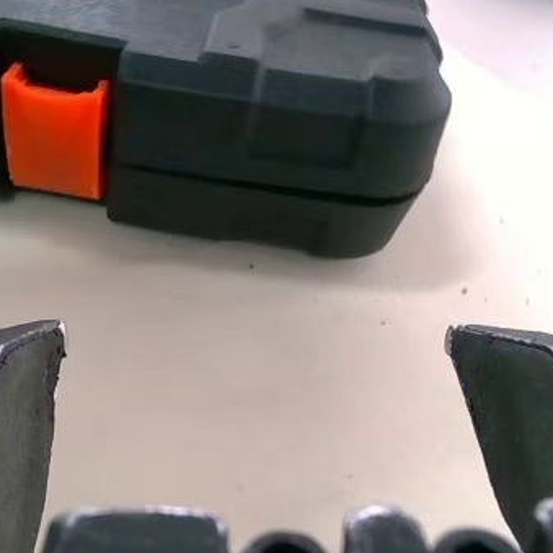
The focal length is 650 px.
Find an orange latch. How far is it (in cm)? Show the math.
Location: (51, 124)
Edge pixels: (3, 129), (102, 134)
Span in the image = √((102 − 3)² + (134 − 129)²) = 99 px
True span ≈ 2.9 cm
Depth = focal length × true span / span in the image = 650 × 2.9 / 99 = 19.0 cm
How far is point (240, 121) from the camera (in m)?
0.179
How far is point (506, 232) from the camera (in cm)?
24.8
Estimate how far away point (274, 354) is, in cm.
18.5
